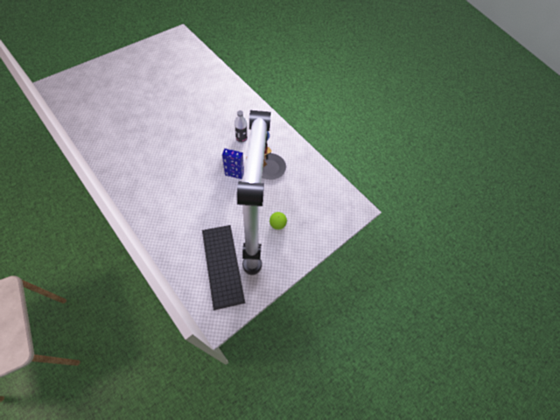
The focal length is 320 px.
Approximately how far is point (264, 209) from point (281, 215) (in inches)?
4.90

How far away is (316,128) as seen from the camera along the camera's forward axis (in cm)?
275.0

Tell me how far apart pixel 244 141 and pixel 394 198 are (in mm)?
1338

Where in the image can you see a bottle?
(241,128)

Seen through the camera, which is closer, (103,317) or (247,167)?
(247,167)

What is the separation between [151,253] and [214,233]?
27.9 cm

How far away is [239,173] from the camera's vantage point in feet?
5.131

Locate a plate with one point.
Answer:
(274, 167)

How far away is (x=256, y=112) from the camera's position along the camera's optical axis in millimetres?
1040

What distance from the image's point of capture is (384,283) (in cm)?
215.2

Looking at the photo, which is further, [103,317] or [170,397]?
[103,317]

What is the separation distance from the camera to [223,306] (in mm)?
1300

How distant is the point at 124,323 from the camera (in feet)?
6.318

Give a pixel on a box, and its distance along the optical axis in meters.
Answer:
(233,163), 1.499 meters

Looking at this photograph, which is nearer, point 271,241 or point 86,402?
point 271,241

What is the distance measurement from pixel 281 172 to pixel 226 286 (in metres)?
0.622

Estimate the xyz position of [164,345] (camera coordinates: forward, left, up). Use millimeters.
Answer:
(1885, 674, -786)

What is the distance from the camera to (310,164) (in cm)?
167.9

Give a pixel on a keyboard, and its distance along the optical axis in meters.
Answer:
(222, 268), 1.371 meters

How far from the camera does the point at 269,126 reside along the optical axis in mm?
1045

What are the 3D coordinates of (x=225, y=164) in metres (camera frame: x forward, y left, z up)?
(1.520, 0.256, 0.215)
